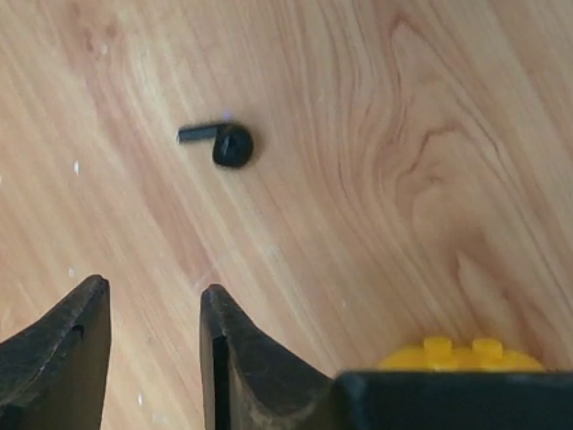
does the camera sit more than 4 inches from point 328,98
yes

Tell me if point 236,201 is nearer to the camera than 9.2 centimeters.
no

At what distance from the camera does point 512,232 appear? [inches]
8.5 inches

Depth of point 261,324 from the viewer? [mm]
235 millimeters

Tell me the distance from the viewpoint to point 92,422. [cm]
11.7 centimeters

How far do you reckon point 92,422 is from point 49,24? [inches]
6.9 inches

